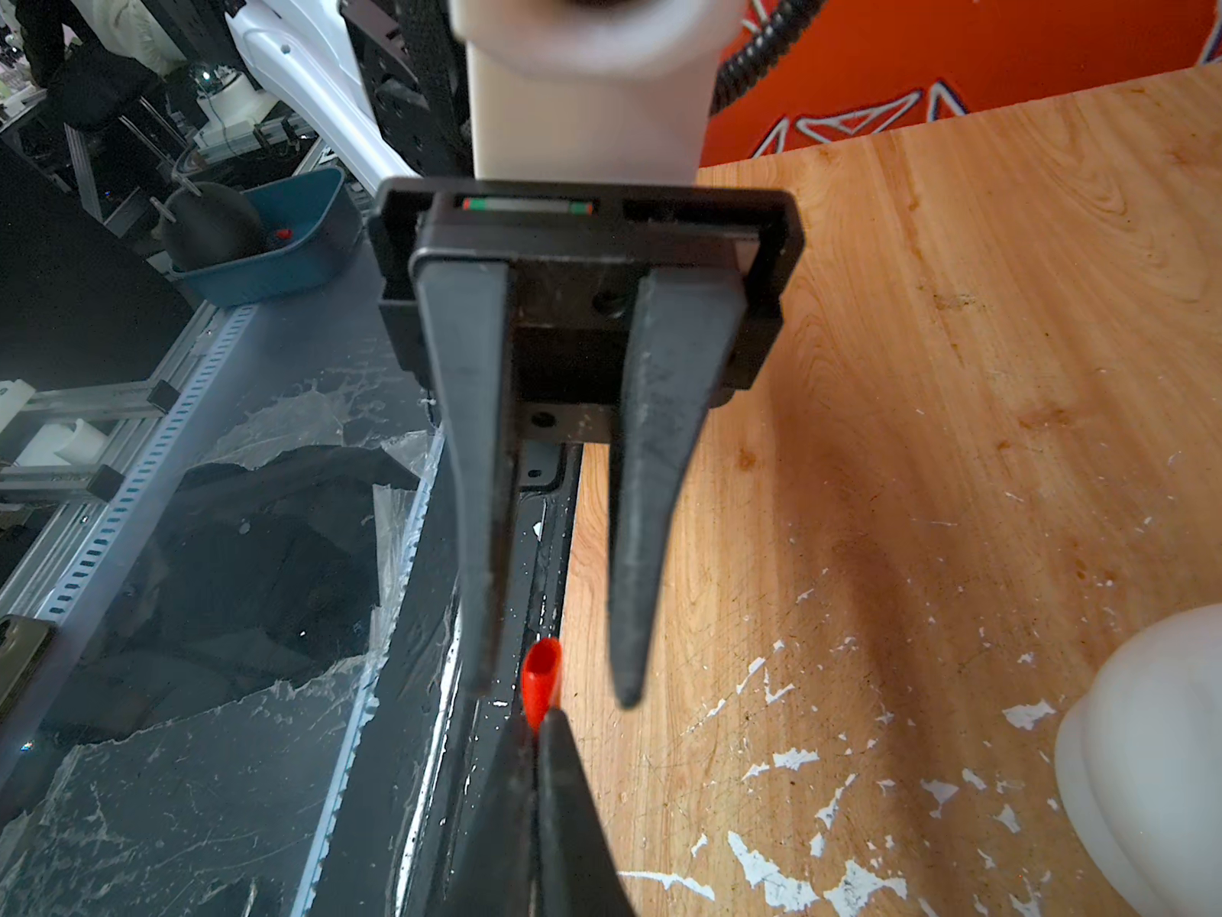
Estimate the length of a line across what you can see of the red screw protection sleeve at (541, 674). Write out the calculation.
True size ~ 1.7 cm
Opposite edges: (538, 731), (543, 638)
Size in the image = sqrt((543 - 538)**2 + (731 - 638)**2) = 93 px
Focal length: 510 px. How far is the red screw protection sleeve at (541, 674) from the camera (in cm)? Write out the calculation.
Depth = focal length * true size / size in the image = 510 * 1.7 / 93 = 9.3 cm
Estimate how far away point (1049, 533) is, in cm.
27.4
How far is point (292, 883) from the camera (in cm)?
29.1
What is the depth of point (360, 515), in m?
0.422
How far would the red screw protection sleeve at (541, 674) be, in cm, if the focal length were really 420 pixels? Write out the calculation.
Depth = focal length * true size / size in the image = 420 * 1.7 / 93 = 7.7 cm
